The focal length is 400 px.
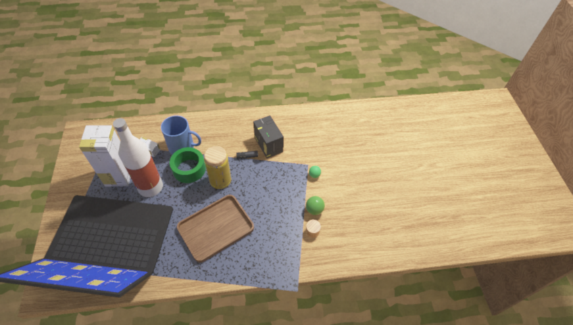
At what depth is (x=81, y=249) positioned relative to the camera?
43.24 inches

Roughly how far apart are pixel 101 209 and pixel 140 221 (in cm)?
12.7

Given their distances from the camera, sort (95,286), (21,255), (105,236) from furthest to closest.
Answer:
(21,255), (105,236), (95,286)

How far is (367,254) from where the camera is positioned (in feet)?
3.689

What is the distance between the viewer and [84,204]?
1.178 meters

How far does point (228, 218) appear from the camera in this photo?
1.174 meters

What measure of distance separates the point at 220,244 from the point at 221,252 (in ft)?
0.083

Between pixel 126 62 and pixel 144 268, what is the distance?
6.344 ft

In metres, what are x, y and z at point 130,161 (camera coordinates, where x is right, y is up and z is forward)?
(-0.416, 0.003, 1.058)

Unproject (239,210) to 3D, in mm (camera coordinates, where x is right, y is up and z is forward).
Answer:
(-140, -144, 1189)

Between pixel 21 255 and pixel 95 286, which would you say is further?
pixel 21 255

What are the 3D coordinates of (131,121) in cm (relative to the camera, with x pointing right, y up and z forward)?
(-53.8, 14.2, 138.1)

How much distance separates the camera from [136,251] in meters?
1.099

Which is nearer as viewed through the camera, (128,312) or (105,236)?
(105,236)

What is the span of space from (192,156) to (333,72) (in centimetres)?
157.5

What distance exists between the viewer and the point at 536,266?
1442mm

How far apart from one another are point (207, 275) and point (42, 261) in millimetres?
432

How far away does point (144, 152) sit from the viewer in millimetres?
1072

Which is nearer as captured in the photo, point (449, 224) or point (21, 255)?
point (449, 224)

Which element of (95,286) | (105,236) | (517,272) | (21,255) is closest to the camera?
(95,286)

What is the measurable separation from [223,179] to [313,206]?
0.917 feet

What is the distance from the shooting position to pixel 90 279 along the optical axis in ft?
3.135

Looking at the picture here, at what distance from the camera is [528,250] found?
3.747 feet
